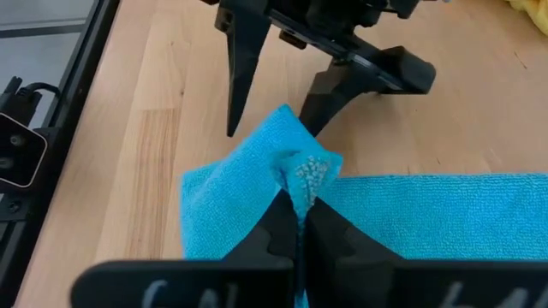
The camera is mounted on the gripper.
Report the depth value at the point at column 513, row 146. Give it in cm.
20.8 cm

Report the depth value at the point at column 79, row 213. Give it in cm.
20.9 cm

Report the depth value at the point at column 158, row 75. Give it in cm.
26.7 cm

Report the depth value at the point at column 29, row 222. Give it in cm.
20.4 cm

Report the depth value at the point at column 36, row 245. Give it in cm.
20.0 cm

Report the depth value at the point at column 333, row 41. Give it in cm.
19.3 cm

